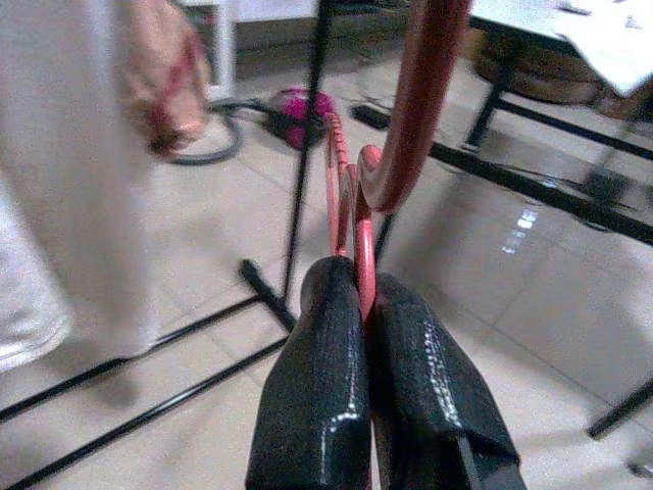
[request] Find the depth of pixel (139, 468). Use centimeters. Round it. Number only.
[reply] 71
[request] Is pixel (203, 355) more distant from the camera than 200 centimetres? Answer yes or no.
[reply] no
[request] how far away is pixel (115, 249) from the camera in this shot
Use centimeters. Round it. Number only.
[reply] 45
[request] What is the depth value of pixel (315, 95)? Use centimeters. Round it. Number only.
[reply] 67
